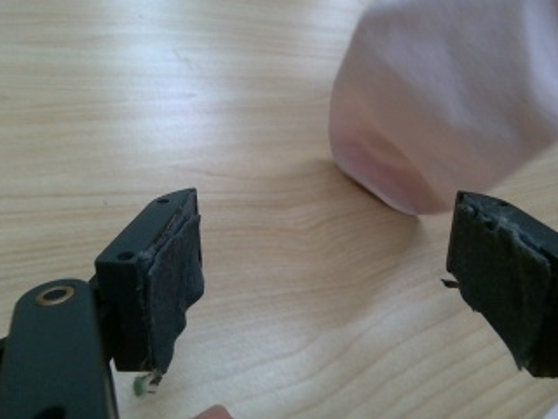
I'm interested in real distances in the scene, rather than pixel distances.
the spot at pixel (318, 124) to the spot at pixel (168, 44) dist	11.3cm.
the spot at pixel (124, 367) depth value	7.4cm.
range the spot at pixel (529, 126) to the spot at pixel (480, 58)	3.0cm.
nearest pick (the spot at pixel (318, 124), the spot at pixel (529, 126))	The spot at pixel (529, 126).
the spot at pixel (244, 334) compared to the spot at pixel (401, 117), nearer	The spot at pixel (244, 334).
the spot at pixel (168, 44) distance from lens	25.0cm.
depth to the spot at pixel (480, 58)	13.4cm.
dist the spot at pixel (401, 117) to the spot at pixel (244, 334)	11.0cm.
